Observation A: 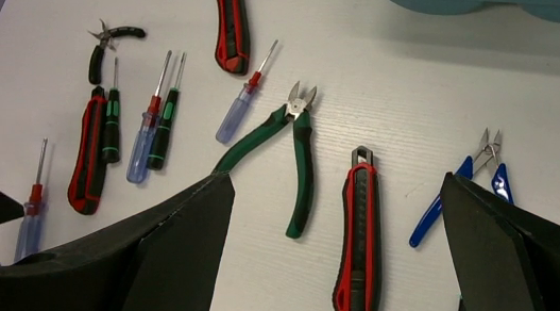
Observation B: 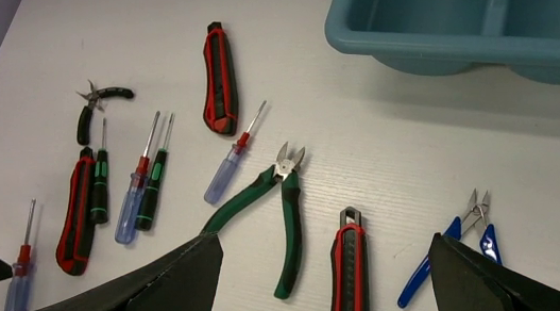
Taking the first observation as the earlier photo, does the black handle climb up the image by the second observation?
no
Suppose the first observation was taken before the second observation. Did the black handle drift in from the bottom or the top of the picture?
the top
